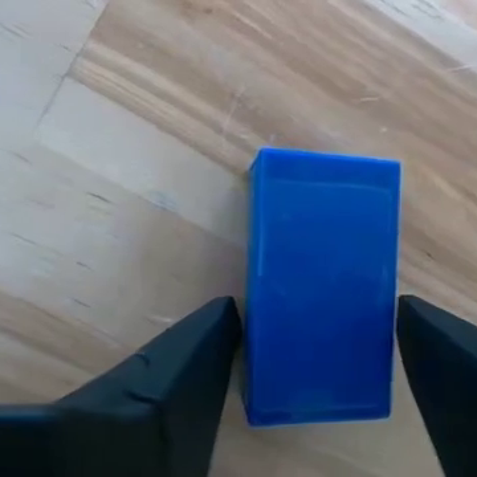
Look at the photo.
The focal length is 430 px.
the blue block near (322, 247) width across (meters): 0.031
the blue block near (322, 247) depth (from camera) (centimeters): 8.8
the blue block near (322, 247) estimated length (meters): 0.055
